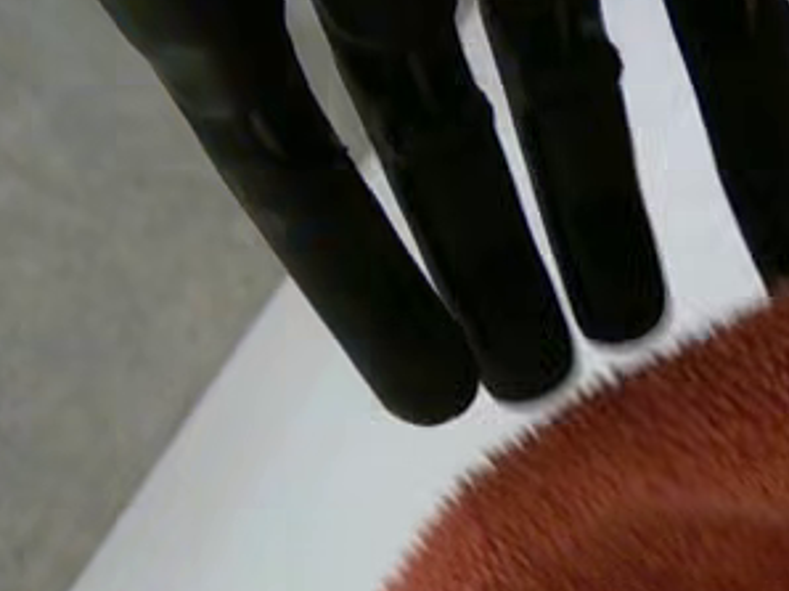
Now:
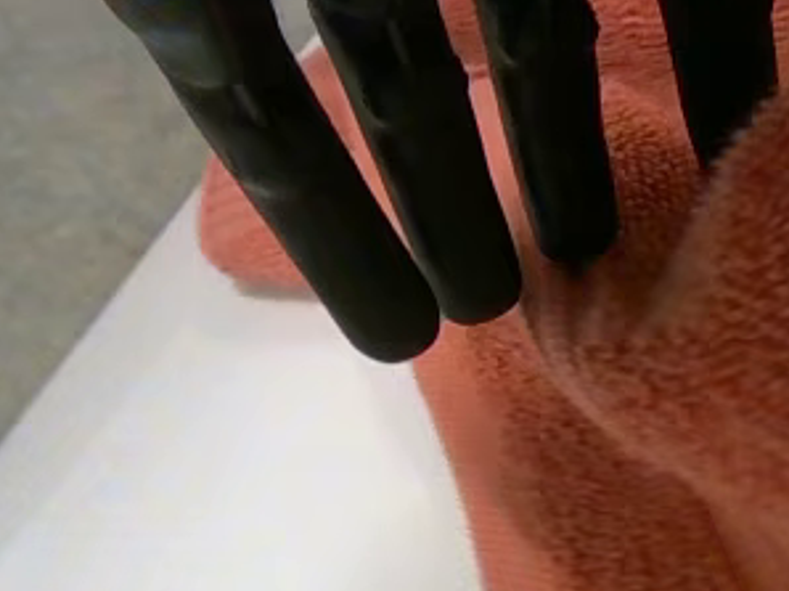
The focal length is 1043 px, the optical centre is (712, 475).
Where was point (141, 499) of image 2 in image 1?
out of view
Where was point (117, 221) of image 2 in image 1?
out of view
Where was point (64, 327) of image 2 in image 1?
out of view
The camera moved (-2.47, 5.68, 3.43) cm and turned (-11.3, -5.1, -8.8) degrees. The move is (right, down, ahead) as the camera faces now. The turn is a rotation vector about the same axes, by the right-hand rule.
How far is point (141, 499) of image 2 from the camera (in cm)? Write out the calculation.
In image 1: out of view, so can't triangulate
Estimated depth: about 33.0 cm
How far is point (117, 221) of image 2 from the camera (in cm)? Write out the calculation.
In image 1: out of view, so can't triangulate
Estimated depth: about 52.0 cm
